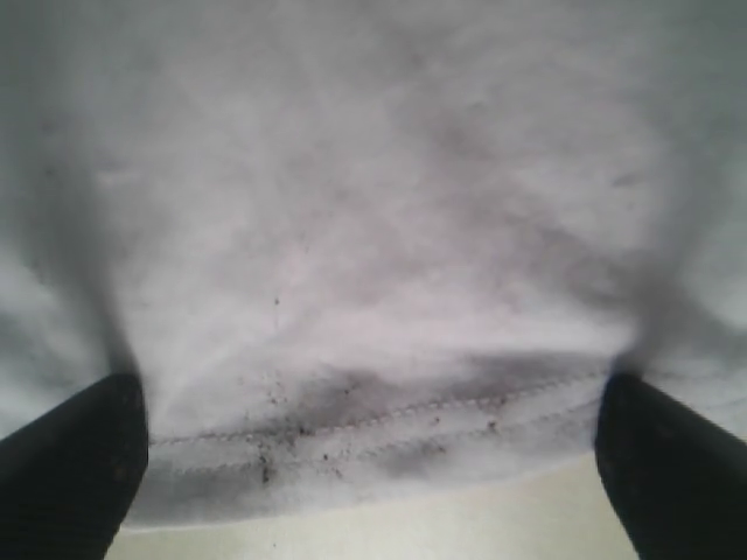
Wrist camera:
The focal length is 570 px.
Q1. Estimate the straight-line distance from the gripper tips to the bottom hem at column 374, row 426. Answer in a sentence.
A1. It measures 0.4 cm.

